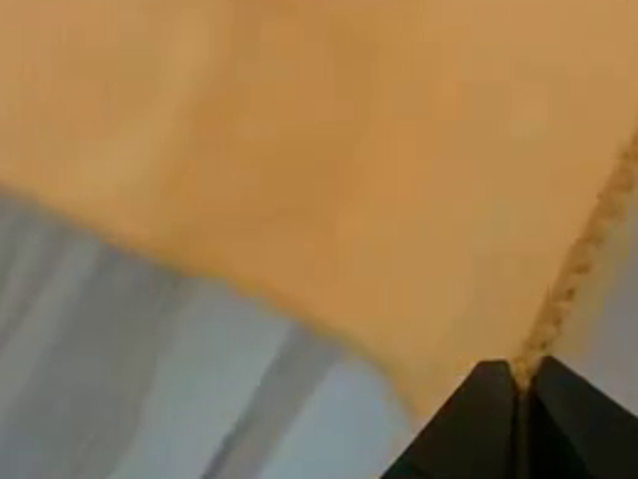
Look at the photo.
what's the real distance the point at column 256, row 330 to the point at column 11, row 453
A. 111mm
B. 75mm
B. 75mm
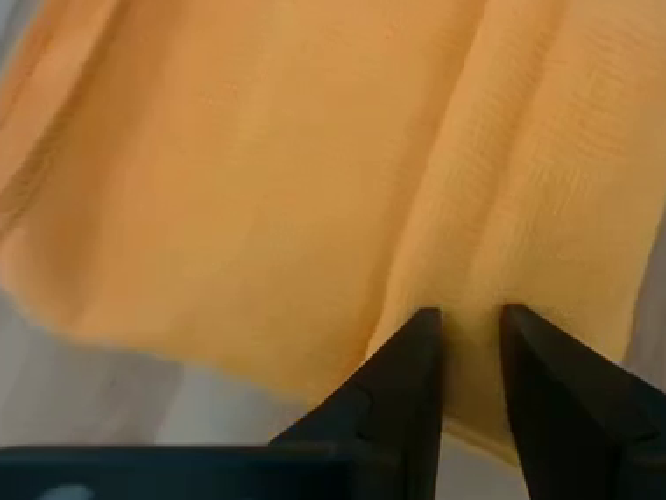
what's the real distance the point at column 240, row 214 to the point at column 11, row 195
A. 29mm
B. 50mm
B. 50mm
